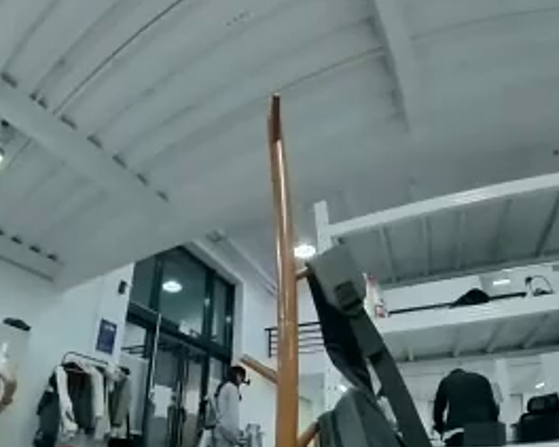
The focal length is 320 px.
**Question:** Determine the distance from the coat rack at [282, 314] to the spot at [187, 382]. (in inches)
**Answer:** approximately 215.2 inches

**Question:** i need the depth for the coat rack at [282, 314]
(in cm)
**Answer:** approximately 50.1 centimeters

